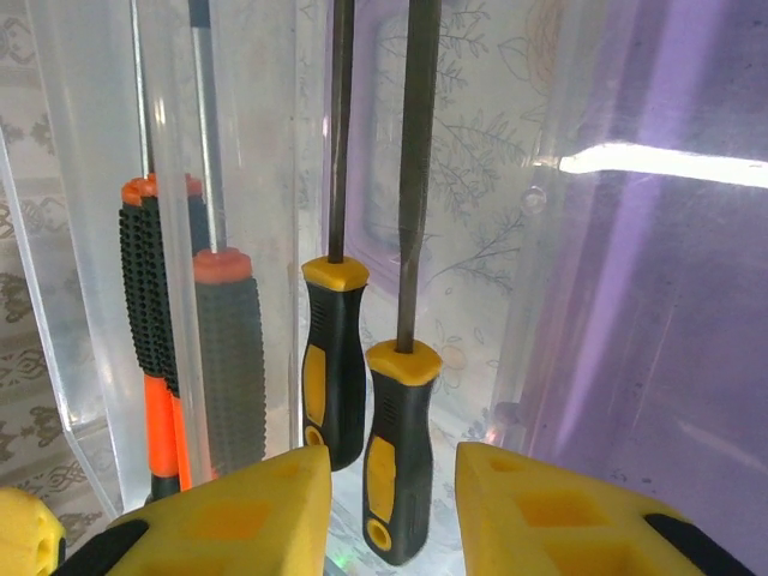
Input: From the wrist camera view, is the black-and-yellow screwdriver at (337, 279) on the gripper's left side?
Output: yes
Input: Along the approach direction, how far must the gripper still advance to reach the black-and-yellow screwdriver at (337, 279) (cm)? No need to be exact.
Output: 3
